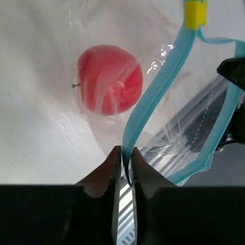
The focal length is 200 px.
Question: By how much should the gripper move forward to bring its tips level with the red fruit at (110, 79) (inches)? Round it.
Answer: About 4 inches, forward only.

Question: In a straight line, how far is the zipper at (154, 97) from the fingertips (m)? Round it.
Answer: The gap is 0.05 metres.

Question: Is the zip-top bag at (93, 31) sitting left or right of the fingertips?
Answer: I'm going with left.

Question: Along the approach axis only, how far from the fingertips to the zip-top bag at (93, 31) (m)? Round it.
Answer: About 0.24 metres along the axis.

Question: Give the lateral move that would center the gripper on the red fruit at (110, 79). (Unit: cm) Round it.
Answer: Roughly 2 centimetres left.

